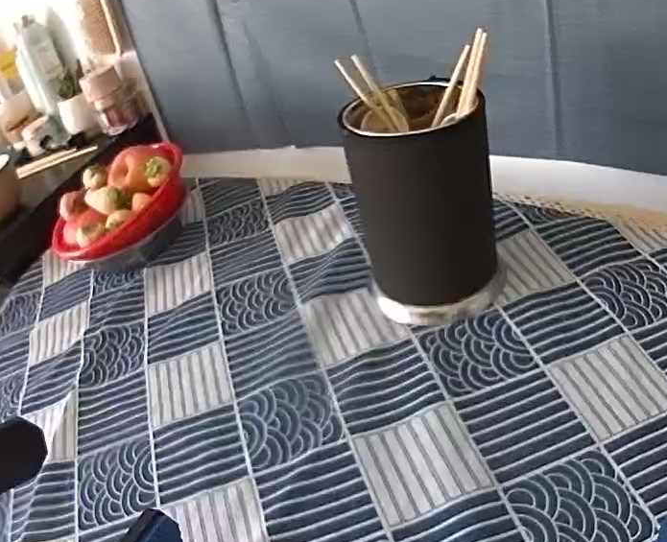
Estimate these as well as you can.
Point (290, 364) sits 0.464 m from the camera.
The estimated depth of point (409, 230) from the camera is 0.425 m.
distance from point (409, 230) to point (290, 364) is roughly 0.141 m
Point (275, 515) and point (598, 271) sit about 0.324 m from each other.
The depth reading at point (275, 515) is 0.359 m.
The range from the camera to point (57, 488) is 0.421 m.
